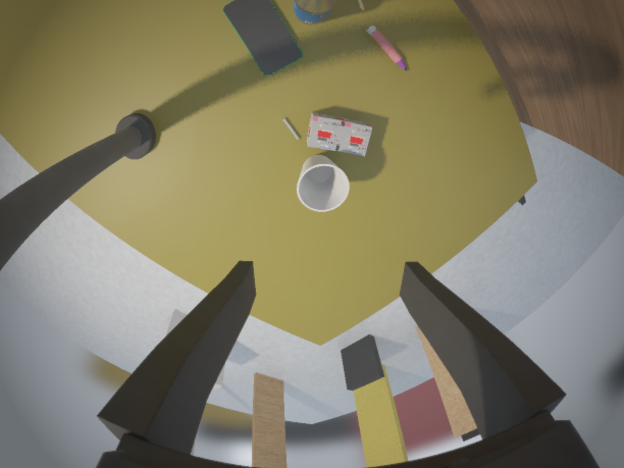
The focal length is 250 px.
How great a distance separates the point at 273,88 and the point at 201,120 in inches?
5.51

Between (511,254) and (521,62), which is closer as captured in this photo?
(521,62)

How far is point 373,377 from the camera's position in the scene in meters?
1.986

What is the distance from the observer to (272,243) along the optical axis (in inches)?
21.85

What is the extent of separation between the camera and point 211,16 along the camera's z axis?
282mm

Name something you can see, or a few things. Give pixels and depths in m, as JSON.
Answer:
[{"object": "marker", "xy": [385, 46], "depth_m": 0.322}, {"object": "bottle", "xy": [313, 5], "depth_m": 0.225}, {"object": "box", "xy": [339, 134], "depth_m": 0.385}, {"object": "phone", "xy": [263, 32], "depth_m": 0.305}, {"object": "cup", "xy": [321, 185], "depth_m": 0.470}]

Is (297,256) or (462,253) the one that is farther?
(462,253)

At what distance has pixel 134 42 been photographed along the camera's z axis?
10.92 inches

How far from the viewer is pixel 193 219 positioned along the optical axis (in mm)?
503

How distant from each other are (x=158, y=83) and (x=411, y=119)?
46.7 centimetres

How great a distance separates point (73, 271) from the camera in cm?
162.3

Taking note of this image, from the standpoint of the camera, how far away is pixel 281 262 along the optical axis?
59.0 centimetres

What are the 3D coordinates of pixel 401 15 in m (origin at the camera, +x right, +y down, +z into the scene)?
(0.151, -0.372, 0.299)

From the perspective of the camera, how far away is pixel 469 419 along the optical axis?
1.384 m

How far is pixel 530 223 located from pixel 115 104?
2.736m

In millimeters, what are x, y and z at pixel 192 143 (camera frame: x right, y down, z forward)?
(-221, -167, 410)

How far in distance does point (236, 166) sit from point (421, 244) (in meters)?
0.466

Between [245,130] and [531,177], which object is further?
[531,177]
